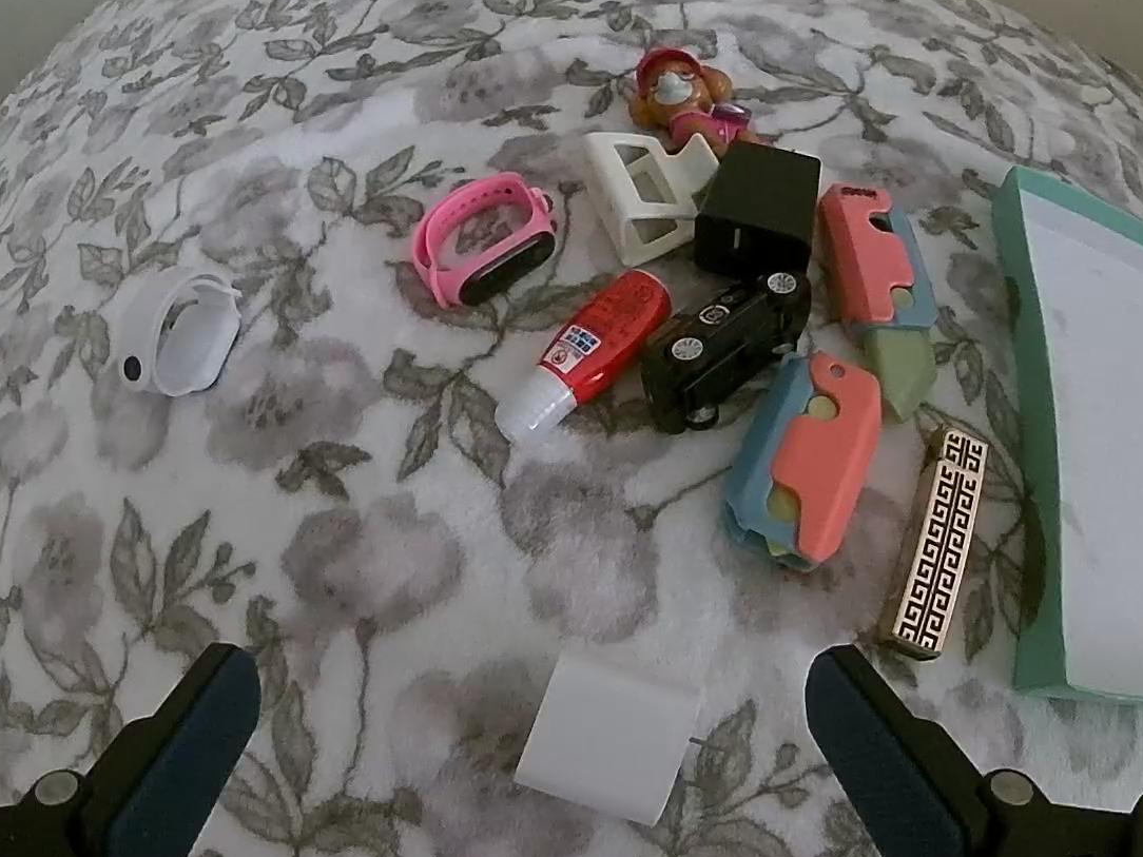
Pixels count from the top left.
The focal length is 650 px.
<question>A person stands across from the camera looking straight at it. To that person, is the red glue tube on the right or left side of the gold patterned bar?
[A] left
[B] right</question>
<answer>B</answer>
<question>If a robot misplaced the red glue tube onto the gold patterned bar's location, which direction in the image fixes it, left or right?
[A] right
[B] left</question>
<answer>B</answer>
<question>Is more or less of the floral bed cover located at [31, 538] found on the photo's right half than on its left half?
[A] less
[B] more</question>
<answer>A</answer>
